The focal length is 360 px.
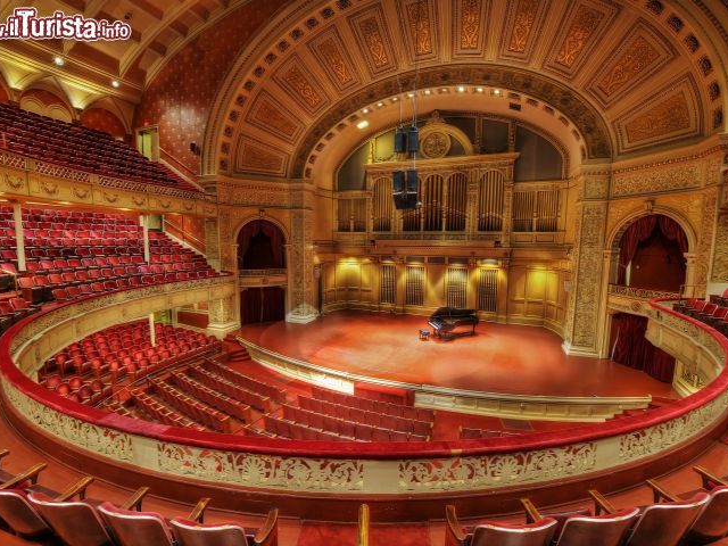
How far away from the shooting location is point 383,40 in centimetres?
1062

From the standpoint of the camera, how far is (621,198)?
9973mm

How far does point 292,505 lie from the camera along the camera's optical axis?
2.46m

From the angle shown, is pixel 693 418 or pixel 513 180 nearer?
pixel 693 418

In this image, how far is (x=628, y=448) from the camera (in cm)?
271

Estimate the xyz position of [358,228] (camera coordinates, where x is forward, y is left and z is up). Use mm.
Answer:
(15983, 208, 1990)

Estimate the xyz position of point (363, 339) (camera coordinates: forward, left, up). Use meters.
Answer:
(11.93, 0.00, -2.20)

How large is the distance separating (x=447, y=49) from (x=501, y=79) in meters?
1.94

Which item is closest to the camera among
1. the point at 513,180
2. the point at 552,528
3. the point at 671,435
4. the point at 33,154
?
the point at 552,528

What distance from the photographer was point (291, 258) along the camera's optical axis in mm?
14434

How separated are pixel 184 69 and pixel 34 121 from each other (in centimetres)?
478

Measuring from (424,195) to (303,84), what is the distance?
603 centimetres

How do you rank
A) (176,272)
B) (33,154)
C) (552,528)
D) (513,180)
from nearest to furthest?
(552,528) → (33,154) → (176,272) → (513,180)

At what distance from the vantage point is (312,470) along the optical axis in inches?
96.0

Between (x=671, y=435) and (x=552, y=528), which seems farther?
(x=671, y=435)

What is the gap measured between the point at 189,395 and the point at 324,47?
10487mm

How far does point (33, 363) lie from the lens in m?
5.59

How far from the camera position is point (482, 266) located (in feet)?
46.1

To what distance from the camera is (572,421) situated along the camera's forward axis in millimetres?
7636

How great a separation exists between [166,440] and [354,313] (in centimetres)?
1339

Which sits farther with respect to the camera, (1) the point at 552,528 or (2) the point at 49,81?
(2) the point at 49,81

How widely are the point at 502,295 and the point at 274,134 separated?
10.5 meters

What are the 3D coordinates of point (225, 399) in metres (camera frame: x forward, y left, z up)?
(7.33, 2.78, -2.56)
